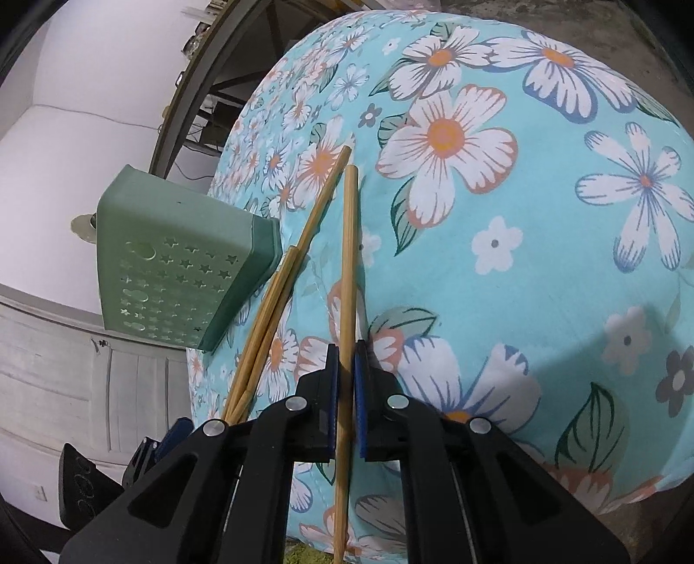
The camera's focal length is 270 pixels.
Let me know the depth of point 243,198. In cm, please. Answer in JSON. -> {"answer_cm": 29.9}
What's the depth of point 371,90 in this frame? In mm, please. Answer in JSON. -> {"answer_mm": 138}
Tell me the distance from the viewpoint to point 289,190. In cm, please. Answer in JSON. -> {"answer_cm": 19.6}
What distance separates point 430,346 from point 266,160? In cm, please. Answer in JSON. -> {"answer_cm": 26.3}
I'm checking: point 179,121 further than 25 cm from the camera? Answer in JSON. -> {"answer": true}
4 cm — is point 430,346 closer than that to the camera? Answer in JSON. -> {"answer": false}
